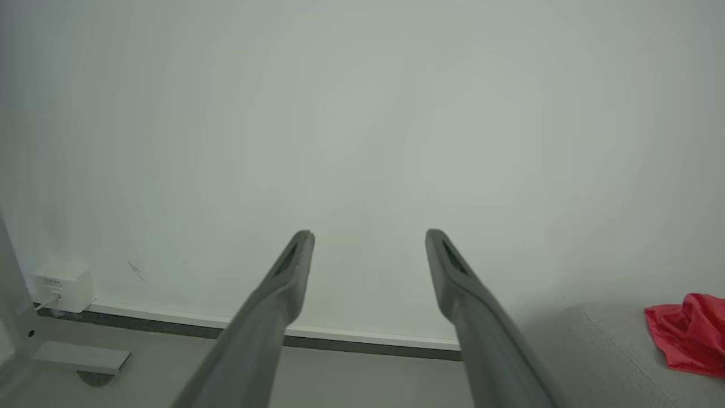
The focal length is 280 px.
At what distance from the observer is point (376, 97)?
0.484 metres

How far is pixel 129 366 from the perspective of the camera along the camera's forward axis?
1.864 feet

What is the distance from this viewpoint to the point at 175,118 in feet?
1.557

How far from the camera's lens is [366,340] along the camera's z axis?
70.8 cm

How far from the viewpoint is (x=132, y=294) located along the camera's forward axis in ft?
2.017

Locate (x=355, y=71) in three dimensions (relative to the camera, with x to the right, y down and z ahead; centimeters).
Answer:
(-1.1, -24.8, 46.5)

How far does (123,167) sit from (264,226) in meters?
0.279

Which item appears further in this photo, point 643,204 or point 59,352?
point 643,204

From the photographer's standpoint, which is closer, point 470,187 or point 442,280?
point 442,280

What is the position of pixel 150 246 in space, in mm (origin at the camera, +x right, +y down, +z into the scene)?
(-445, 63, 570)

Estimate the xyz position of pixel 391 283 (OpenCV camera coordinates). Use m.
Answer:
(0.070, 0.157, 0.652)

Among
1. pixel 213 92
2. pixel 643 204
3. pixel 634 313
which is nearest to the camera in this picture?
pixel 213 92

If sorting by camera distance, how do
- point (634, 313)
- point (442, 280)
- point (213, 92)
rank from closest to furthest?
point (442, 280)
point (213, 92)
point (634, 313)

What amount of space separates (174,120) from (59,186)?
28.2 centimetres

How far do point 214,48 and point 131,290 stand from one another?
55.6 cm

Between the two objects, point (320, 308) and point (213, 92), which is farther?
point (320, 308)

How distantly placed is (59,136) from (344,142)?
0.518 m

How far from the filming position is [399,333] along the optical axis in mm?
722

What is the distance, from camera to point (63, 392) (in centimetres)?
49.1

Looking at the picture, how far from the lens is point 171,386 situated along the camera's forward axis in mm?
554

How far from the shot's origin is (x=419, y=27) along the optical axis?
445mm

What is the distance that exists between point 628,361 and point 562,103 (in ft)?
1.539

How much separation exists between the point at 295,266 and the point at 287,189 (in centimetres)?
47.3
